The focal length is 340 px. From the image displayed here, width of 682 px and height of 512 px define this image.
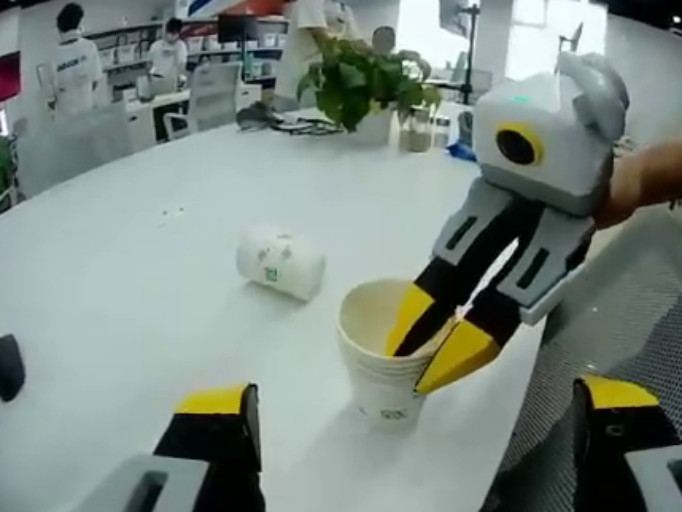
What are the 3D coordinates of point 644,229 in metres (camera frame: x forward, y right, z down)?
(0.241, 0.308, -0.021)

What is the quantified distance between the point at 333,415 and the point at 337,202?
15.92 inches

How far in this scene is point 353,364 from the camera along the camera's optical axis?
194mm

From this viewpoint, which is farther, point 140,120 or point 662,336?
point 140,120

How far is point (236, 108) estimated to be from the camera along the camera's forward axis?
2361 mm

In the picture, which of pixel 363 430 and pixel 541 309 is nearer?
pixel 541 309

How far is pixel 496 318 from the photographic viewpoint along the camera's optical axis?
0.158 m

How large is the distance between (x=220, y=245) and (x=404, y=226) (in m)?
0.283

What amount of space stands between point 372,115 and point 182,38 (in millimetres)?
5032

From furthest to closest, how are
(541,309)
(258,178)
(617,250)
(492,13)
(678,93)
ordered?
(492,13)
(678,93)
(258,178)
(617,250)
(541,309)

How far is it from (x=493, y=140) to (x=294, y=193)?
1.684ft

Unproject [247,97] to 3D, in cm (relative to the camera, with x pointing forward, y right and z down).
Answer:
(297.0, -98.6, -150.1)

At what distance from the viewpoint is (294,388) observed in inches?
11.01

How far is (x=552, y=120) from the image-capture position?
0.120 meters

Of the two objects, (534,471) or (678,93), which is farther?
(678,93)

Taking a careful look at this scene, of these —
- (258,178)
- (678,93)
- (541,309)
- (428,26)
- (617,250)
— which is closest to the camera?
(541,309)

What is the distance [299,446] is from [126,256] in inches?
15.60

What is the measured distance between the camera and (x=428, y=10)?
14.829 ft

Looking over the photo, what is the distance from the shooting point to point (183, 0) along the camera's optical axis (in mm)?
3682

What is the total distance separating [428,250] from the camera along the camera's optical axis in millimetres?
459

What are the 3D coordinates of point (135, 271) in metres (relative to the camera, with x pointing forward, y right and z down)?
(0.420, -0.299, 0.027)

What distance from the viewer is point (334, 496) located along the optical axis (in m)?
0.195

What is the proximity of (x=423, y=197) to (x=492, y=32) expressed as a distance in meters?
5.409
